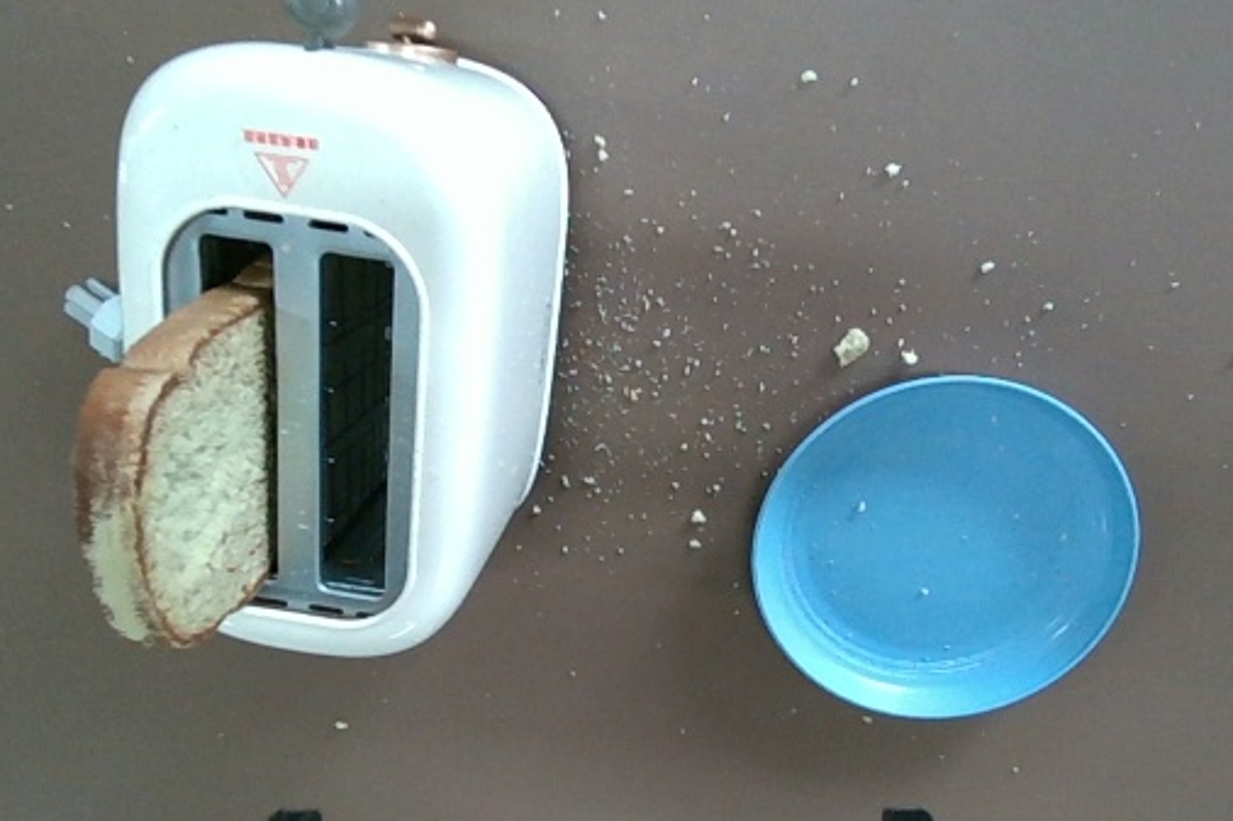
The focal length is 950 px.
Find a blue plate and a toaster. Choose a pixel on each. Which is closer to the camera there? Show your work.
Blue plate: pixel (946, 537), depth ≈ 50.5 cm
Toaster: pixel (391, 169), depth ≈ 29.8 cm
Depths: 29.8 < 50.5
Closer: toaster
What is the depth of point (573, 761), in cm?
57.8
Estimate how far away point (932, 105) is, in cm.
43.1
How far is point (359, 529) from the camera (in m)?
0.380
